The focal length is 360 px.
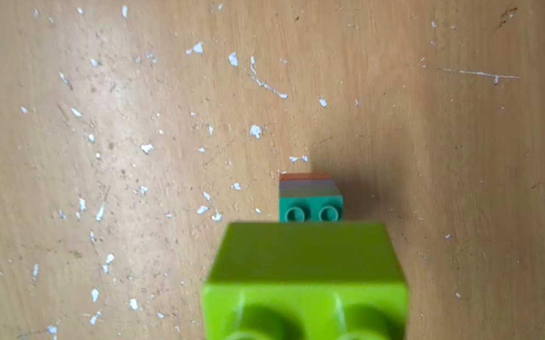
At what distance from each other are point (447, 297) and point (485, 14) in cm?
20.2

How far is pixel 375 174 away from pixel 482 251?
104 millimetres

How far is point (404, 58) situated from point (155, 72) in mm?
180

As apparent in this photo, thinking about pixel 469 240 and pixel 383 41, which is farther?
pixel 469 240

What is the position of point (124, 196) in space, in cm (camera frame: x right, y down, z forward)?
(-10.8, 1.8, 27.8)

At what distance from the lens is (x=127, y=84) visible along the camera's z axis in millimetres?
265

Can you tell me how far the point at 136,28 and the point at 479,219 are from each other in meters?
0.29

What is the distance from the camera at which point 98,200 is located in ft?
0.92

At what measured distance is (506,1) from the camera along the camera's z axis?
0.25 meters

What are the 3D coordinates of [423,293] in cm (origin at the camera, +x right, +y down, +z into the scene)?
(12.0, 9.0, 28.4)

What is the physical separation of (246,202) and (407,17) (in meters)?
0.17

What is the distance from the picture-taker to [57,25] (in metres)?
0.26

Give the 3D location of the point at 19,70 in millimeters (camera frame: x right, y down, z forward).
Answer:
(-177, -67, 266)

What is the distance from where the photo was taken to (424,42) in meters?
0.25

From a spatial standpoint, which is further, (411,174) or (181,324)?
(181,324)

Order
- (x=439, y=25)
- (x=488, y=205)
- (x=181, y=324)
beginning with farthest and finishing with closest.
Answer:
(x=181, y=324) → (x=488, y=205) → (x=439, y=25)

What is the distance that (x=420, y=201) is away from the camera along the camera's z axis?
27.3cm

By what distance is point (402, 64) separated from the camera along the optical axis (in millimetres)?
257

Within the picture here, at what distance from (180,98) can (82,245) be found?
12.7cm

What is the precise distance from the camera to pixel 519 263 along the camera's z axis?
279 millimetres

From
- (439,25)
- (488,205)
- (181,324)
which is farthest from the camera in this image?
(181,324)

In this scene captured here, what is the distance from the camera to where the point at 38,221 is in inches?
11.15
